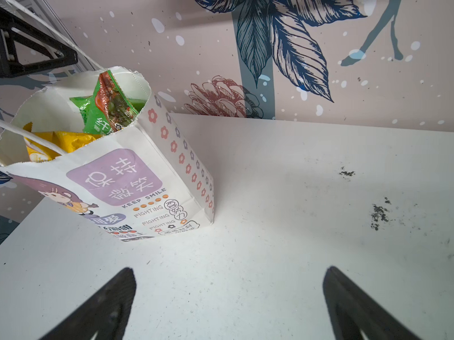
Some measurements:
Would the gripper have to move left or right to meet the green packet located at (108, 111)?
1: left
2: right

1

Is the gripper currently to the right of the yellow packet located at (70, 140), so that it must move left?
1: No
2: Yes

2

How far ahead of the fingertips is the yellow packet located at (70, 140), measured along the gripper's pointing direction?
1: 117 mm
2: 168 mm

2

How far ahead, along the approach direction, is the green packet located at (108, 111) from the gripper fingers?
1: 871 mm
2: 187 mm
3: 403 mm

2

